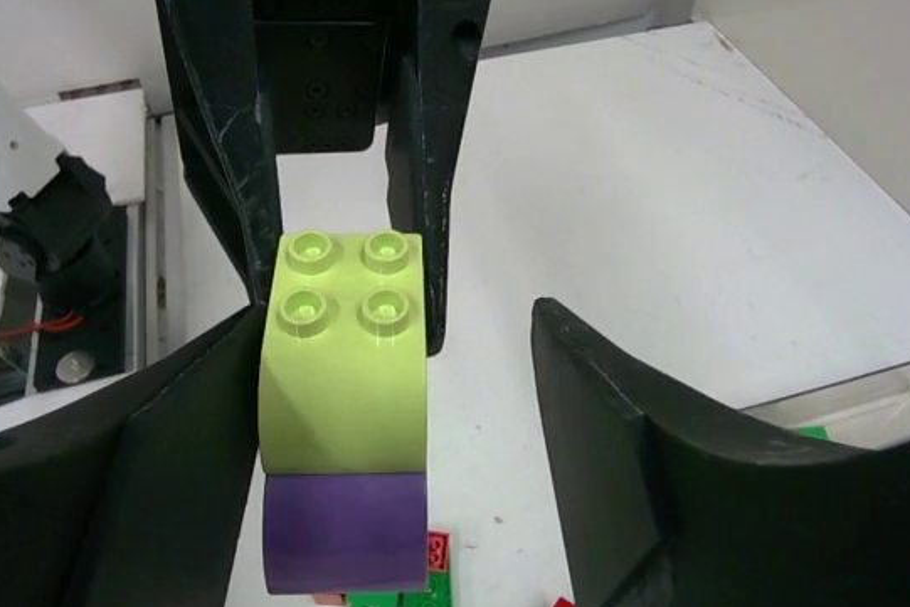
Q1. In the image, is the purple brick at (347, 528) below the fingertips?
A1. yes

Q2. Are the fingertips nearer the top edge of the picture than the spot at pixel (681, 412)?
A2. yes

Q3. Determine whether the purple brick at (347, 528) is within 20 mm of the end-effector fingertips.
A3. no

